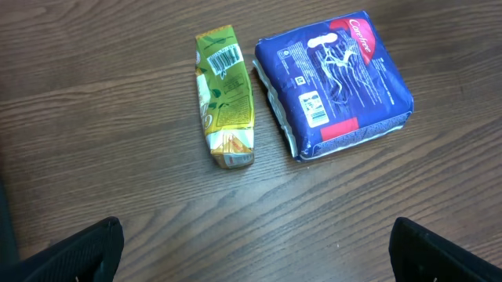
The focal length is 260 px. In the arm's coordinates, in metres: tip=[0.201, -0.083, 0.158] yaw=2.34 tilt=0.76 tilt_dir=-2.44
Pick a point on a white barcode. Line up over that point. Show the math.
White barcode: pixel (311, 101)
Going straight down, the gripper lands at: (240, 225)
Gap right in the image ≈ 0.063 m
Gap up in the image ≈ 0.111 m
Image right, in the arm's axes = (cos(yaw), sin(yaw)) = (cos(2.34), sin(2.34)) = (-0.696, 0.718)
Image up, in the arm's axes = (-sin(yaw), cos(yaw)) = (-0.718, -0.696)
Move = gap right * image right + gap up * image up = 0.063 * (-0.696, 0.718) + 0.111 * (-0.718, -0.696) = (-0.124, -0.032) m
New position = tip + move = (0.201, -0.083) + (-0.124, -0.032) = (0.077, -0.115) m
Distance to move = sqrt((-0.124)^2 + (-0.032)^2) = 0.128 m
Already lined up (within 0.02 m)? 0.128 >= 0.02, so no
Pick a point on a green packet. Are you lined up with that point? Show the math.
Green packet: pixel (223, 83)
Going straight down, the gripper lands at: (240, 225)
Gap right in the image ≈ -0.018 m
Gap up in the image ≈ 0.128 m
Image right, in the arm's axes = (cos(yaw), sin(yaw)) = (cos(2.34), sin(2.34)) = (-0.696, 0.718)
Image up, in the arm's axes = (-sin(yaw), cos(yaw)) = (-0.718, -0.696)
Move = gap right * image right + gap up * image up = -0.018 * (-0.696, 0.718) + 0.128 * (-0.718, -0.696) = (-0.079, -0.102) m
New position = tip + move = (0.201, -0.083) + (-0.079, -0.102) = (0.122, -0.185) m
Distance to move = sqrt((-0.079)^2 + (-0.102)^2) = 0.129 m
Lined up (within 0.02 m)? 0.129 >= 0.02, so no
